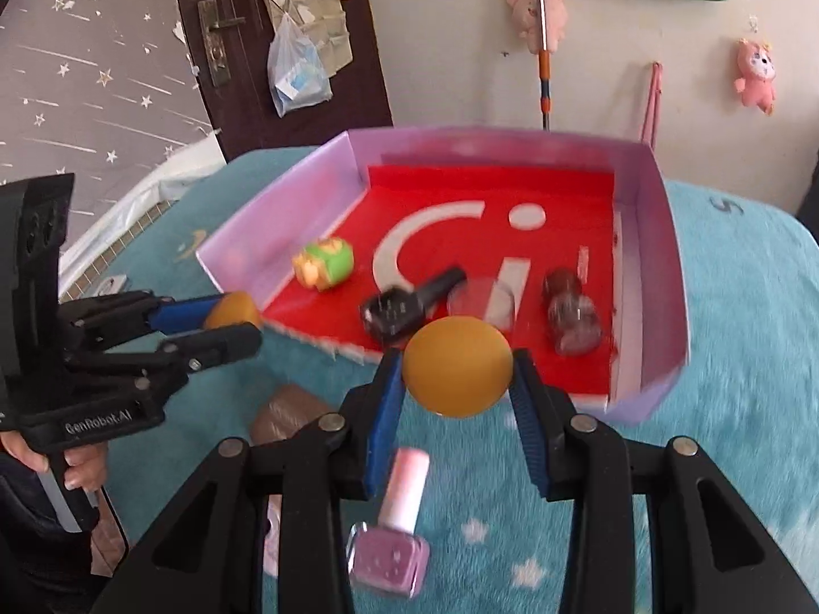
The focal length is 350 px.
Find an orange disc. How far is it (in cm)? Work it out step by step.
Position in the image: (456, 368)
Opposite edges: (457, 316), (457, 417)
Apparent size = 417 − 316 = 101 px
True size ≈ 3.5 cm
Depth = focal length × true size / apparent size = 350 × 3.5 / 101 = 12.1 cm
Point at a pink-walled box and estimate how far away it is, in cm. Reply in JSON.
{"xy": [248, 256], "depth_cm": 26.1}
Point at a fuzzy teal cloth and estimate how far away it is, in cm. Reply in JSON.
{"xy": [503, 561], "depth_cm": 11.6}
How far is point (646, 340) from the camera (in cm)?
18.4
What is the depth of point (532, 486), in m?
0.143
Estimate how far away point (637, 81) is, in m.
0.926
